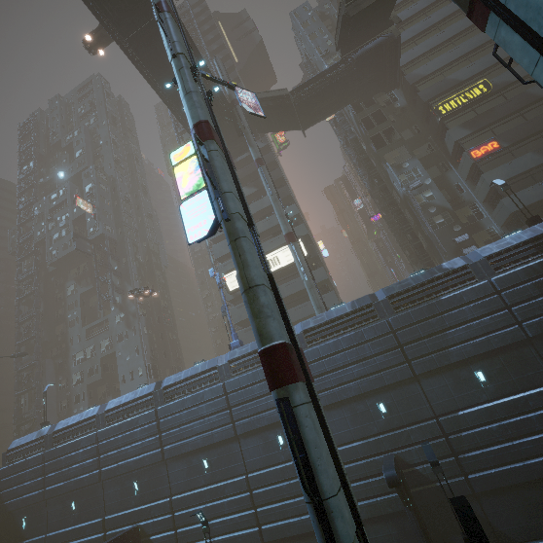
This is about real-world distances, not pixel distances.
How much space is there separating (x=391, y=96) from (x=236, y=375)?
124 ft

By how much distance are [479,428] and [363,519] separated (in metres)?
7.88

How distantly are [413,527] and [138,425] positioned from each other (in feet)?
62.0

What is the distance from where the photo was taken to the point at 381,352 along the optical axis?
19.1m

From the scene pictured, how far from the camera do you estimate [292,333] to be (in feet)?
30.3

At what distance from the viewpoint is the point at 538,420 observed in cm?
1577

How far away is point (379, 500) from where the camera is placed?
16.7 meters

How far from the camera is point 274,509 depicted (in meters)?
18.2

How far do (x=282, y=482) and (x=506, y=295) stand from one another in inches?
671

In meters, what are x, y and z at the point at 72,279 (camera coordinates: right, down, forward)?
(-33.97, 1.49, 51.52)

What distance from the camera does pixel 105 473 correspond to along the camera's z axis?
22.6m

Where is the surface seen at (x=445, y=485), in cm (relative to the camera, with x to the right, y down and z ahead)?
(896, 1109, 1606)

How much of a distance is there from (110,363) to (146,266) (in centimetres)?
1761

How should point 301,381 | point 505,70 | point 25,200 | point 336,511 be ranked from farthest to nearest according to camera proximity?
point 25,200, point 505,70, point 301,381, point 336,511

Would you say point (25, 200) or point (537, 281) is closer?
point (537, 281)

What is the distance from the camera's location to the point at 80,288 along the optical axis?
50.2 m

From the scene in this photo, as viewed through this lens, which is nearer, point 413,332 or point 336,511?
point 336,511

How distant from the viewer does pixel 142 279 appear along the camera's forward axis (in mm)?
49853

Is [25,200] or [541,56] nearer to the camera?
[541,56]

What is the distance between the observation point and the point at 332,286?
36784 millimetres

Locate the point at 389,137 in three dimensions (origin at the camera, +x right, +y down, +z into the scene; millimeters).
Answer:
(13219, -14971, 36463)

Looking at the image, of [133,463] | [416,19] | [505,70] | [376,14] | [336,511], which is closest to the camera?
[336,511]

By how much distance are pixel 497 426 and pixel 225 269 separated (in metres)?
29.6
